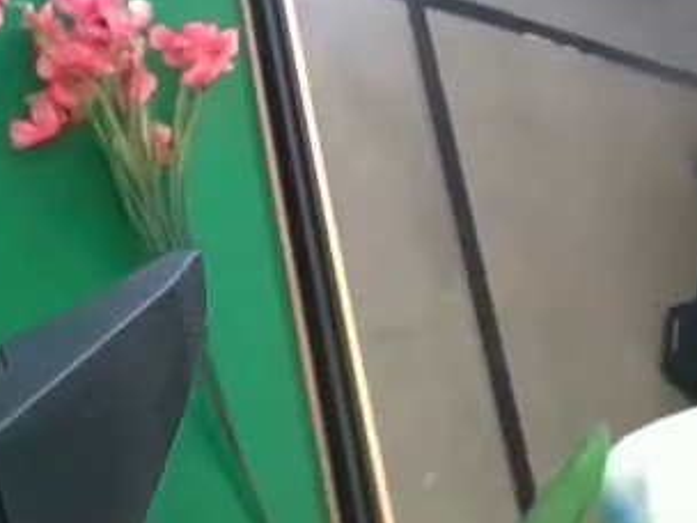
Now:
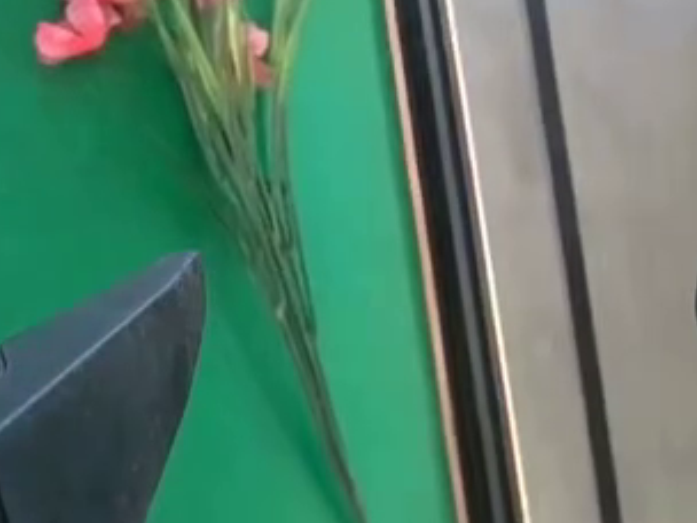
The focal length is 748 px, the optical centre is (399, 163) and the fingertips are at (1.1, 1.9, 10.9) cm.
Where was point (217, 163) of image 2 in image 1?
[134, 213]
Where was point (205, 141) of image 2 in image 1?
[126, 198]
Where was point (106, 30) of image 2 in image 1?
[58, 125]
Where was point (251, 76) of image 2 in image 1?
[157, 157]
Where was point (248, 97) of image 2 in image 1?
[156, 170]
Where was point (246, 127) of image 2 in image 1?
[154, 190]
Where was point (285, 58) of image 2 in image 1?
[183, 145]
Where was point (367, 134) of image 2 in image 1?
[247, 199]
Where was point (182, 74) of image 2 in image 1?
[110, 153]
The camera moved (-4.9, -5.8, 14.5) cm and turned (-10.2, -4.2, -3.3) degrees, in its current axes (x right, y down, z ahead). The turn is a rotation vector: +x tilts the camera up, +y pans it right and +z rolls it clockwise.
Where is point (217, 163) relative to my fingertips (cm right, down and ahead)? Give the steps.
Same point in image 1: (134, 213)
Lens distortion: small
Corrected for the turn = (134, 213) rotated by (10.2, 4.2, 3.3) degrees = (194, 66)
Disparity in y = 66 - 163 = -97 px
Pixels from centre = 66 - 163 = -97 px
Depth = (focal length * move down - pixels from centre * move ahead) / disparity = (748 * (-5.8) - (-97) * 14.5) / (-97) = (-4338.4 - (-1406.5)) / (-97) = -2931.9 / (-97) = 30.2 cm
Right of the camera = (x - centre x) * depth / focal length = (217 - 399) * 30.2 / 748 = -7.3 cm
Down from the camera = (y - centre y) * depth / focal length = (163 - 163) * 30.2 / 748 = 0.0 cm
From the fingertips = (right, down, depth) - fingertips = (-7.3, 0.0, 30.2) - (1.1, 1.9, 10.9) = (-8.4, -1.9, 19.3) cm
Between the fingers? no
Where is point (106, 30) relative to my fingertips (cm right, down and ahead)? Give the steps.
Same point in image 1: (58, 125)
Lens distortion: small
Corrected for the turn = (58, 125) rotated by (10.2, 4.2, 3.3) degrees = (121, -26)
Disparity in y = -26 - 30 = -56 px
Pixels from centre = -26 - 163 = -189 px
Depth = (focal length * move down - pixels from centre * move ahead) / disparity = (748 * (-5.8) - (-189) * 14.5) / (-56) = (-4338.4 - (-2740.5)) / (-56) = -1597.9 / (-56) = 28.5 cm
Right of the camera = (x - centre x) * depth / focal length = (106 - 399) * 28.5 / 748 = -11.2 cm
Down from the camera = (y - centre y) * depth / focal length = (30 - 163) * 28.5 / 748 = -5.1 cm
From the fingertips = (right, down, depth) - fingertips = (-11.2, -5.1, 28.5) - (1.1, 1.9, 10.9) = (-12.3, -7.0, 17.6) cm
Between the fingers? no
